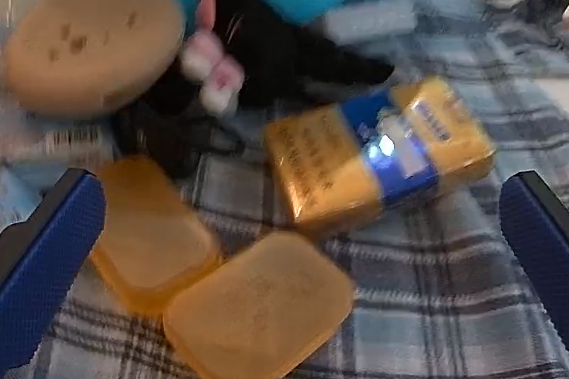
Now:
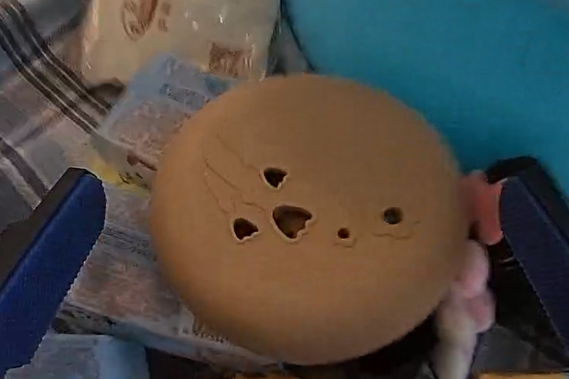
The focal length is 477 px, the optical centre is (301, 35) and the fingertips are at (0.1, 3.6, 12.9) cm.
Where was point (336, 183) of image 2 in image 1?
[99, 18]
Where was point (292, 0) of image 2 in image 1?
out of view
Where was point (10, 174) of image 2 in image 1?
out of view
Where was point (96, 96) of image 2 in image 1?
out of view
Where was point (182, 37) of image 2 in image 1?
[3, 14]
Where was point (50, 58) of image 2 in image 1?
out of view
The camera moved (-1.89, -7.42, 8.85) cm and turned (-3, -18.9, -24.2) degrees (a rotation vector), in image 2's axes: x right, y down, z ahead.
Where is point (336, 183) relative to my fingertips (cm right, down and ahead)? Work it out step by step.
Same point in image 1: (99, 18)
Lens distortion: large, but it mostly cancels out here
Corrected for the turn = (99, 18) rotated by (3, 18.9, 24.2) degrees = (290, -49)
Parallax in y = -49 - 183 = -232 px
Pixels from centre = -49 - 35 = -84 px
Depth = (focal length * move down - pixels from centre * move ahead) / parallax = (477 * (-7.42) - (-84) * 8.85) / (-232) = (-3539.34 - (-743.4)) / (-232) = -2795.94 / (-232) = 12.1 cm
Right of the camera = (x - centre x) * depth / focal length = (336 - 301) * 12.1 / 477 = 0.9 cm
Down from the camera = (y - centre y) * depth / focal length = (183 - 35) * 12.1 / 477 = 3.8 cm
From the fingertips = (right, down, depth) - fingertips = (0.9, 3.8, 12.1) - (0.1, 3.6, 12.9) = (0.8, 0.2, -0.8) cm
Between the fingers? yes
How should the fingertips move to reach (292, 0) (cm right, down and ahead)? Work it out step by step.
Same point in image 1: out of view, so can't triangulate
Depth ≈ 19.1 cm
Right of the camera = (x - centre x) * depth / focal length = (292 - 301) * 19.1 / 477 = -0.4 cm
Down from the camera = (y - centre y) * depth / focal length = (0 - 35) * 19.1 / 477 = -1.4 cm
From the fingertips = (right, down, depth) - fingertips = (-0.4, -1.4, 19.1) - (0.1, 3.6, 12.9) = (-0.5, -5.0, 6.2) cm
Between the fingers? no
